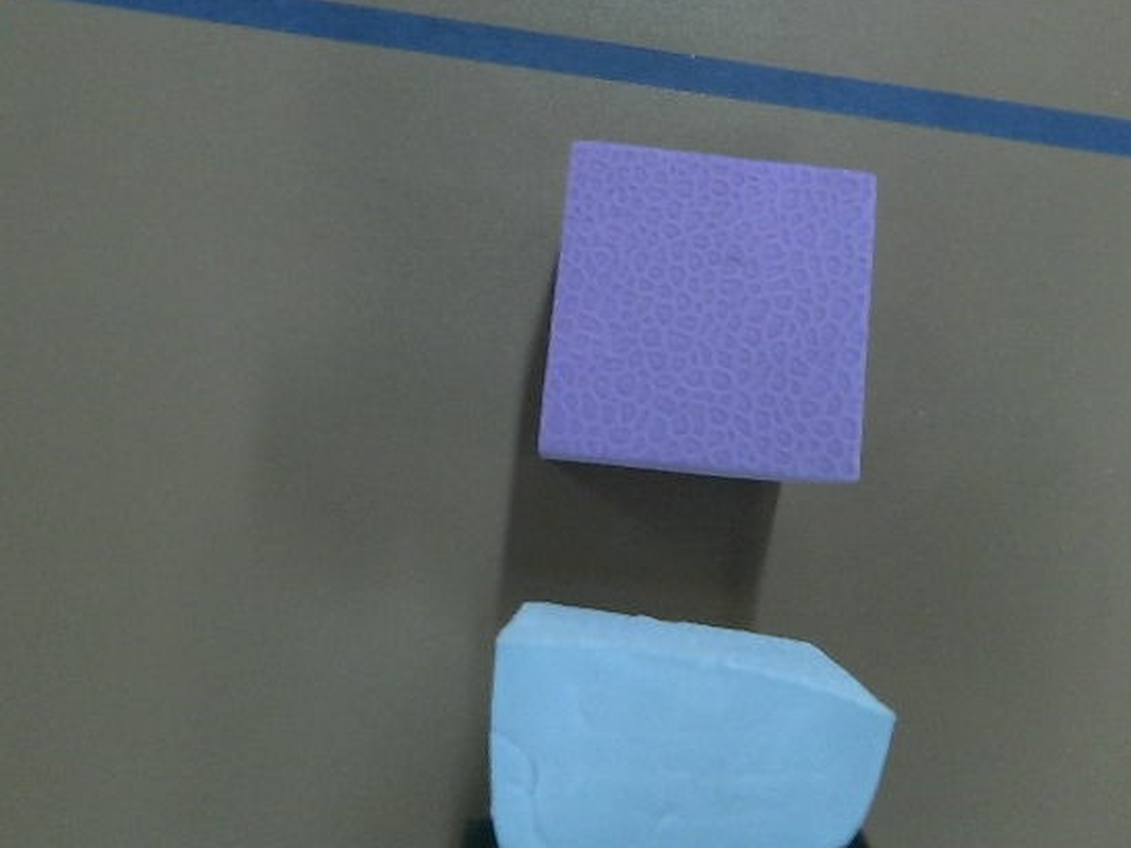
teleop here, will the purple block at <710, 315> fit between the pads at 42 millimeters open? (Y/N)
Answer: N
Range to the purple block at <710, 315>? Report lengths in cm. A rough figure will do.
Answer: 18 centimeters
